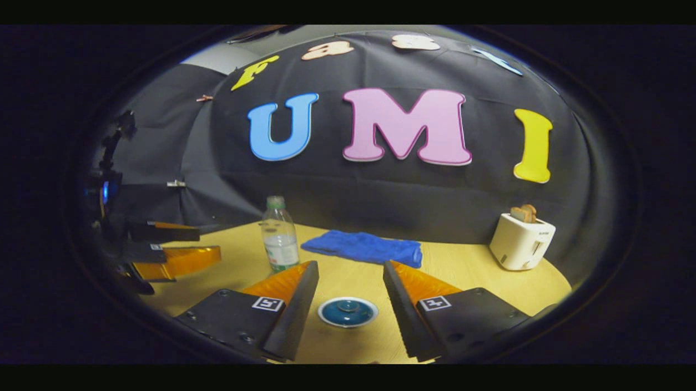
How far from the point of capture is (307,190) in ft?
1.883

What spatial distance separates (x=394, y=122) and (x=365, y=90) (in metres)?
0.156

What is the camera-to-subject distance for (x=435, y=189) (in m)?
0.441

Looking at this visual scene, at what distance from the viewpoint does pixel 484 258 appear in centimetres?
35.4

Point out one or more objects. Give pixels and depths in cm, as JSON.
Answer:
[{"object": "lidded teacup", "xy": [348, 311], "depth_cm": 20.2}]

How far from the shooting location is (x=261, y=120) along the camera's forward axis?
21.26 inches

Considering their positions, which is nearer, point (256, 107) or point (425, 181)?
point (425, 181)

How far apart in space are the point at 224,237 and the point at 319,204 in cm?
44.2

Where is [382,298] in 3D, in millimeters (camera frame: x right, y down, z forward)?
(67, 226, 262)

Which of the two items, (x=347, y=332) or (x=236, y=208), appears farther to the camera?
(x=236, y=208)

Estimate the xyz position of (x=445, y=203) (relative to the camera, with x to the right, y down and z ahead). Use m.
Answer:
(0.291, 0.021, 0.441)

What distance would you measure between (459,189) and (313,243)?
0.488 metres

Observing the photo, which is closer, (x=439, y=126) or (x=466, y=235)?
(x=439, y=126)

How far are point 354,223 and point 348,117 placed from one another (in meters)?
0.391

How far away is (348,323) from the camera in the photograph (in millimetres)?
179

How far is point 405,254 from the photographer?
0.416 metres

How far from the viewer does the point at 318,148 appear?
507 millimetres

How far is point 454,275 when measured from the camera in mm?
306
